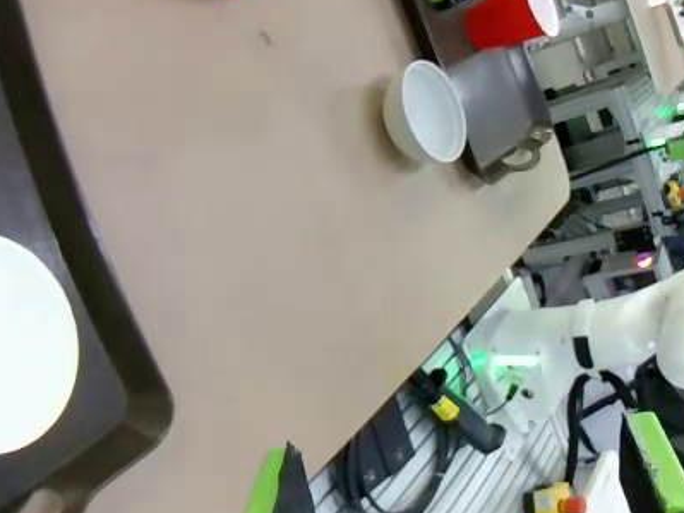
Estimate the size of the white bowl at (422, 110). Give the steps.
Actual size ≈ 11.6 cm
Edge pixels: (425, 60), (425, 160)
Apparent size = 160 − 60 = 100 px
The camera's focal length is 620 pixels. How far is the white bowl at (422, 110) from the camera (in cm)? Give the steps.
Distance from the camera = focal length × actual size / apparent size = 620 × 11.6 / 100 = 71.9 cm
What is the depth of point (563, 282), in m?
3.223
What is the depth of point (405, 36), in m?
0.807
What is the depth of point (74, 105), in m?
0.397
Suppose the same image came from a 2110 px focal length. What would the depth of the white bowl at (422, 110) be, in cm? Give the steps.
Distance from the camera = focal length × actual size / apparent size = 2110 × 11.6 / 100 = 244.8 cm
